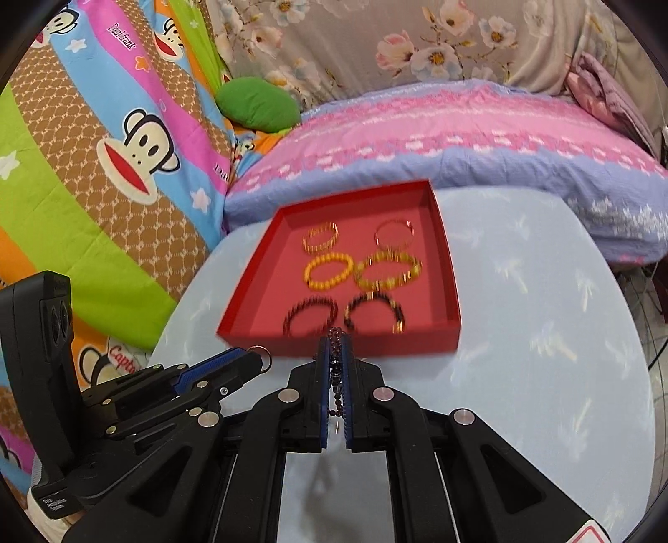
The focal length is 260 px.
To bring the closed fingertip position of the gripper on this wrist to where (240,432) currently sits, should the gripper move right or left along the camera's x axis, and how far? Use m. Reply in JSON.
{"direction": "left", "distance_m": 0.030}

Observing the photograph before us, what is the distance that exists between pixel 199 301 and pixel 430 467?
0.43m

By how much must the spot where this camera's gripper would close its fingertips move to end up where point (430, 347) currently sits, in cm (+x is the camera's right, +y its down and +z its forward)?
(8.0, 2.0, 7.5)

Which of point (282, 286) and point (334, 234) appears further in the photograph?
point (334, 234)

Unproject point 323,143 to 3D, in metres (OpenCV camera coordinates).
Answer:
(-0.030, -0.365, 0.620)

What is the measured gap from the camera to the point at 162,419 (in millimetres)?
86

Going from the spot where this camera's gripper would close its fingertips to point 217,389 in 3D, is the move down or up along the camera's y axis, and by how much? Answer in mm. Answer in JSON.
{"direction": "down", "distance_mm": 24}

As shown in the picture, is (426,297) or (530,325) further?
(426,297)

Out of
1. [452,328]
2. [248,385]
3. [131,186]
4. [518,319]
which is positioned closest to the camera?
[452,328]

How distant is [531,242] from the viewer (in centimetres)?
25.2

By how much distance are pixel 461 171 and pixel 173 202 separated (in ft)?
1.79

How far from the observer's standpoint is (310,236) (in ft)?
1.33

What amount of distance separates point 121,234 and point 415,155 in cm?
55.9

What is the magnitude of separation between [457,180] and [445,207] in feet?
0.30

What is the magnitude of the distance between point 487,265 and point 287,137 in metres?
0.82

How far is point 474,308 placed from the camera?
0.23m

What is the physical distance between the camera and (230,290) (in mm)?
385

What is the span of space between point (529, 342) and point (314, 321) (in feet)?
0.75

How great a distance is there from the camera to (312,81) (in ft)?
2.98

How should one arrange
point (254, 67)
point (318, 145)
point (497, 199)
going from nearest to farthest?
1. point (497, 199)
2. point (318, 145)
3. point (254, 67)

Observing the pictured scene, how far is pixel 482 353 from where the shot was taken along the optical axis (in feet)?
0.65

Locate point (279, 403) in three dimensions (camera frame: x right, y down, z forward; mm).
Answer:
(-18, 38, 74)

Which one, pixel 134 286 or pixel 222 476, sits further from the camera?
pixel 134 286

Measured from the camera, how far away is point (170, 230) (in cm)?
41.9

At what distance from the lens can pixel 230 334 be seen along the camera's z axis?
247 millimetres

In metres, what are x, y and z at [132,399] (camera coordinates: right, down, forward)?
(-0.124, 0.073, 0.110)

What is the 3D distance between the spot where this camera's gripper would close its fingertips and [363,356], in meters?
0.11
